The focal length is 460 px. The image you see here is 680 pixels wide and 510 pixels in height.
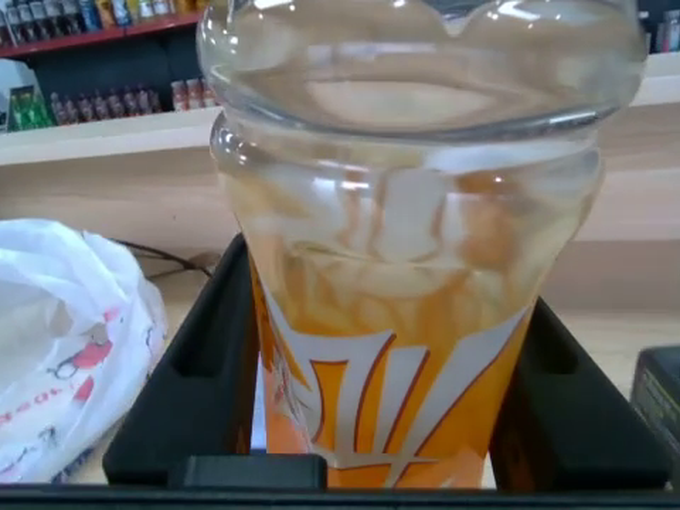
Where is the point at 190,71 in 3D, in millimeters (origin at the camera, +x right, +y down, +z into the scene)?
(-652, -799, 2001)

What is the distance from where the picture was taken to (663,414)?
0.608ft

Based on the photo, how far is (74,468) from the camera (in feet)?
1.00

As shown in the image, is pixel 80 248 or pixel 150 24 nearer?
pixel 80 248

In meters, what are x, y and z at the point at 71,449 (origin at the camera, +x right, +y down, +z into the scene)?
(-0.171, 0.124, 0.290)

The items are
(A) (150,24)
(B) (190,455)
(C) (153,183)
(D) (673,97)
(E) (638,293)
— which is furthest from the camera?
(A) (150,24)

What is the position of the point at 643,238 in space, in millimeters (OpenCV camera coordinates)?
(306, -16, 477)

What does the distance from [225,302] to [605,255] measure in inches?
18.14

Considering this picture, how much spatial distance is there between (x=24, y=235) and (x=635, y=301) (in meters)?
0.54

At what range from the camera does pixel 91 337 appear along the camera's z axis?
0.44 m

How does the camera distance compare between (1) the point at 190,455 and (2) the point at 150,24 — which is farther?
(2) the point at 150,24

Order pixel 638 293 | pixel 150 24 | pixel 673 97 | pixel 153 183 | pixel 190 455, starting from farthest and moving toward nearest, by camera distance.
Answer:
1. pixel 150 24
2. pixel 153 183
3. pixel 638 293
4. pixel 673 97
5. pixel 190 455

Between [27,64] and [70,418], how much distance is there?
2.39 m

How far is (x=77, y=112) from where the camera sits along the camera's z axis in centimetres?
199.9

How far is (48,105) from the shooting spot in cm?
208.6

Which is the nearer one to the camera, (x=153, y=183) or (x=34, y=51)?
(x=153, y=183)

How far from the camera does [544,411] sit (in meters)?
0.07

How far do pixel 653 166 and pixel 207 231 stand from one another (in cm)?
50.3

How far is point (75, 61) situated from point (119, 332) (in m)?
2.17

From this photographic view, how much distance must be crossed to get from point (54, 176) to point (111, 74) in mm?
1711

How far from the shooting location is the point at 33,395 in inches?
14.95

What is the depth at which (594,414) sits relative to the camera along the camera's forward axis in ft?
0.24

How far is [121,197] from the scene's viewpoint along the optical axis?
2.026 feet
